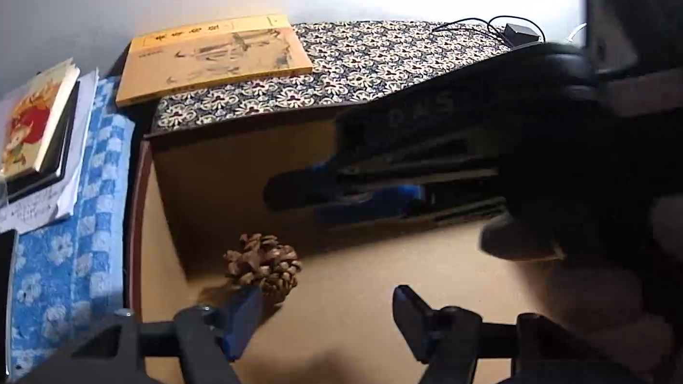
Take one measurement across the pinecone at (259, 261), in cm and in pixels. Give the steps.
Real size ≈ 4.4 cm
Edges: (228, 251), (296, 274)
Size in the image = √((296 - 228)² + (274 - 251)²) = 72 px
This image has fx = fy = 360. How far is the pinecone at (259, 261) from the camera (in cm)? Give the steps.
Depth = focal length · real size / size in the image = 360 · 4.4 / 72 = 22.0 cm
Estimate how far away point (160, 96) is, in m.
0.372
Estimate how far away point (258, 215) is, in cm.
26.2
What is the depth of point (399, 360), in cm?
21.6
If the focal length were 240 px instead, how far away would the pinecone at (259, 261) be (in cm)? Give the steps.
Depth = focal length · real size / size in the image = 240 · 4.4 / 72 = 14.7 cm
